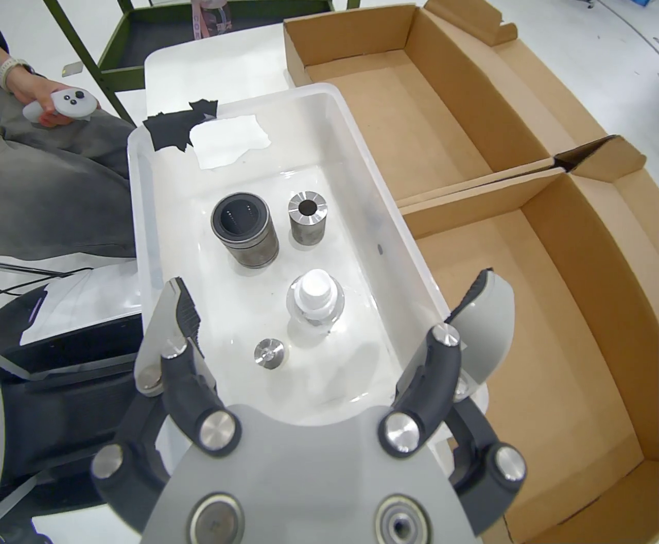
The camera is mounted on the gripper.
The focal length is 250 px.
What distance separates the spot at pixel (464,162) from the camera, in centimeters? 32.2 cm
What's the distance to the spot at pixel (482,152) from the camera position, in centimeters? 32.3 cm
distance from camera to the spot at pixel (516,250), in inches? 11.0 in
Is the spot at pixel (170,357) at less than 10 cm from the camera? Yep
